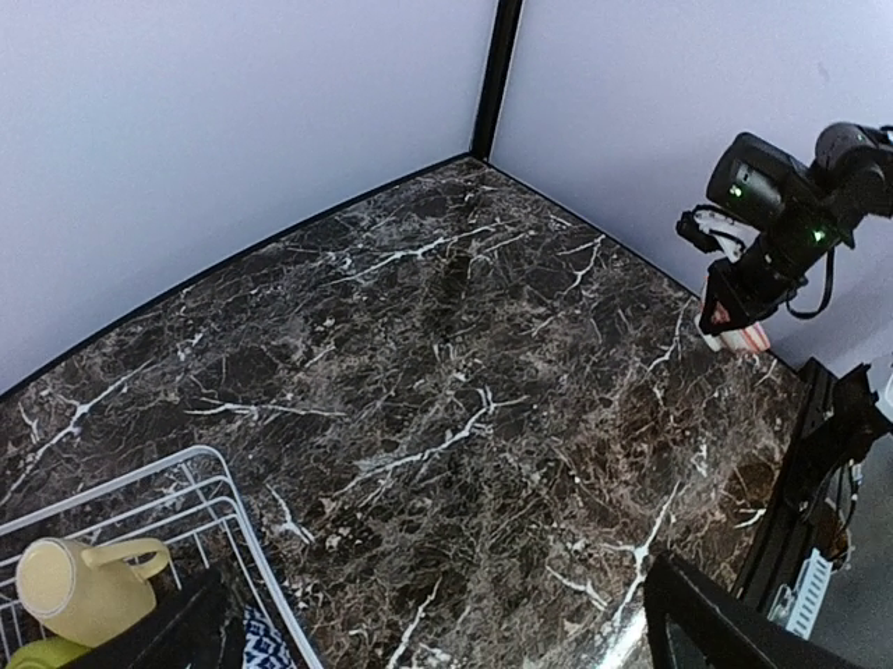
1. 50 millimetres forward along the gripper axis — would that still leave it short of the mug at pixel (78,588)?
Yes
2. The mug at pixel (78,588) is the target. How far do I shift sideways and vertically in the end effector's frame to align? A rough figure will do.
Left 0.23 metres and down 0.15 metres
